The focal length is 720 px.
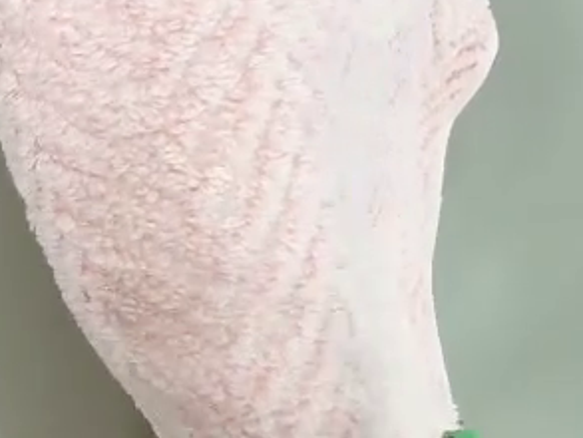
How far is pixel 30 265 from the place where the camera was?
224 millimetres

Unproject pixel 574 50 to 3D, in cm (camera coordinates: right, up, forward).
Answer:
(17.5, 10.8, 42.0)

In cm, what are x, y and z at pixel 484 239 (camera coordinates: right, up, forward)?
(10.2, -1.0, 37.2)

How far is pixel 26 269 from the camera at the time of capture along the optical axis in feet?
0.732

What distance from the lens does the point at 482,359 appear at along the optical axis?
0.380m

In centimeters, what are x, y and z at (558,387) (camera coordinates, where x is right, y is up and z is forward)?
(17.3, -10.8, 43.7)

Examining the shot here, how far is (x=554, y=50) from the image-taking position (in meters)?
0.404

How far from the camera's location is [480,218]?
14.50 inches

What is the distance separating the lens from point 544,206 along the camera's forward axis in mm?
406

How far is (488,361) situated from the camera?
0.383m

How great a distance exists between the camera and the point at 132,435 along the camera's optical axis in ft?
0.821

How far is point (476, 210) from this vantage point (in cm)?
36.6
